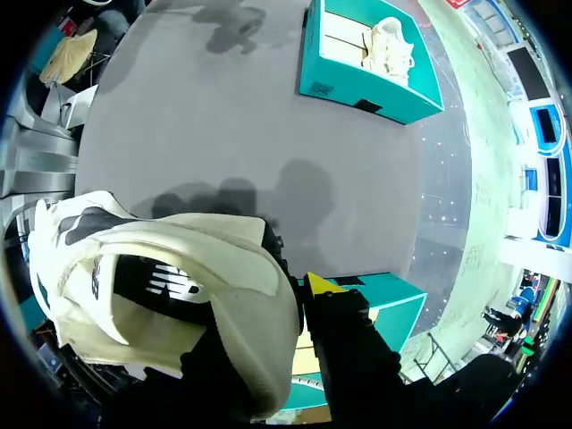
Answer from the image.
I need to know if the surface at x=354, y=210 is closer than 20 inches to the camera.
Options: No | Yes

Yes

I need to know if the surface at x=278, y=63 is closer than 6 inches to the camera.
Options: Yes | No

No

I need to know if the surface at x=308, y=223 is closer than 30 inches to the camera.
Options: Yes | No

Yes

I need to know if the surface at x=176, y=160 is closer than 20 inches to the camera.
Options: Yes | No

Yes

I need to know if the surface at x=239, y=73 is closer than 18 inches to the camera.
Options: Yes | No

Yes

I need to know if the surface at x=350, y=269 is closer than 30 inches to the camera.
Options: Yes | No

Yes

